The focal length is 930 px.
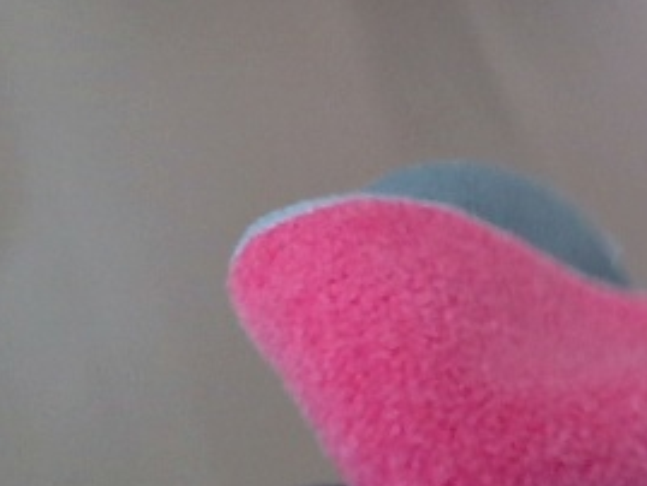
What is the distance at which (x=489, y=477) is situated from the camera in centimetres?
11.7

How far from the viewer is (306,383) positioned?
0.433 ft

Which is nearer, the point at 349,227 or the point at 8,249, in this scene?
the point at 349,227

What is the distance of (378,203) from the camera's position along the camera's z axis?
14.2cm

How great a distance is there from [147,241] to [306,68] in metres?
0.147

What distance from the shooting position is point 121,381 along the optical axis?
1.980ft

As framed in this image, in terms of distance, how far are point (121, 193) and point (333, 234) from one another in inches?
18.54

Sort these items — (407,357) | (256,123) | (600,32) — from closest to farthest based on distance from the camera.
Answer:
(407,357)
(600,32)
(256,123)

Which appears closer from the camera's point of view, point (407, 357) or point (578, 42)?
point (407, 357)

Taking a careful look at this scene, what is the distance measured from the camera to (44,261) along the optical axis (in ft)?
2.055

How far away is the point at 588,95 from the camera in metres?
0.446

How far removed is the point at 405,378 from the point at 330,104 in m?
0.404

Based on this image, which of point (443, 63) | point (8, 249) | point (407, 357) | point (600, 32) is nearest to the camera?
point (407, 357)

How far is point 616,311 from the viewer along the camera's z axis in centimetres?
13.4

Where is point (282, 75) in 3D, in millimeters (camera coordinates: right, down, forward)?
(-23, -95, 531)

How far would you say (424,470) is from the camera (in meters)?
0.119

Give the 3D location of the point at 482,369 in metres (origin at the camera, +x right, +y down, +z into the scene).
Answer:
(0.021, 0.017, 0.125)

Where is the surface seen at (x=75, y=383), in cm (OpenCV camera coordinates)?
(-14.9, 8.4, 62.2)

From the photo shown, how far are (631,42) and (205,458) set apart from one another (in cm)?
34.0

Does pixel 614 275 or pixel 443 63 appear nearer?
pixel 614 275

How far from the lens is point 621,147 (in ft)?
1.446

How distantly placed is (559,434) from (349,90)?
15.99 inches

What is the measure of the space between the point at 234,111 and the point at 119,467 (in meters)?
0.228
